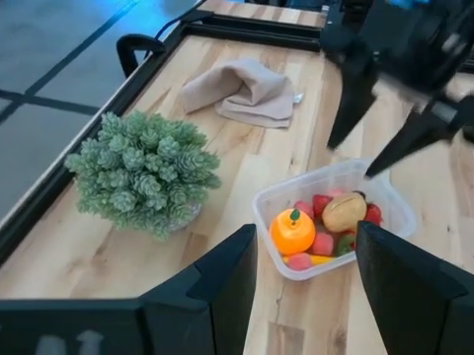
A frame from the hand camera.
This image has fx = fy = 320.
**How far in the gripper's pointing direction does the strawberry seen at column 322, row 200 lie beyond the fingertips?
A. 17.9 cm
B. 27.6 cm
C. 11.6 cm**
B

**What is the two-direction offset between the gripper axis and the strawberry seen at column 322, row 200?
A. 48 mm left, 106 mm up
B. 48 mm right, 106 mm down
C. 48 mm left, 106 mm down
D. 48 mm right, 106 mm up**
B

